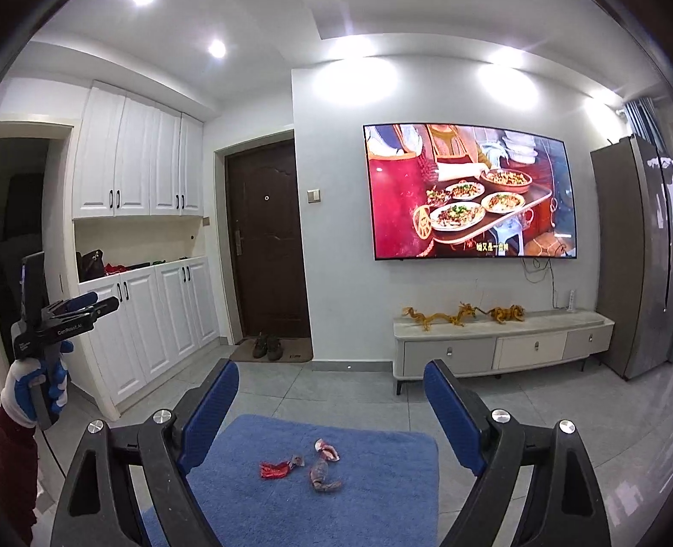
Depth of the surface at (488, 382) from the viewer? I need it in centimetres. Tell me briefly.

In this image, the depth of the surface at (488, 382) is roughly 142.7 centimetres.

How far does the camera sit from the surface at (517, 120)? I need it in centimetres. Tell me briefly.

The surface at (517, 120) is at a depth of 130.7 centimetres.

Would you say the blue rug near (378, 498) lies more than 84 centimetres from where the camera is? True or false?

False

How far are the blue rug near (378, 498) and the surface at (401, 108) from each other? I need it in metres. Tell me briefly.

The blue rug near (378, 498) and the surface at (401, 108) sit about 1.941 metres from each other.

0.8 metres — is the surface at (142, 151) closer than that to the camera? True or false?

False

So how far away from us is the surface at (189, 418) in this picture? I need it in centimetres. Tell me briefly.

In this image, the depth of the surface at (189, 418) is roughly 7.1 centimetres.

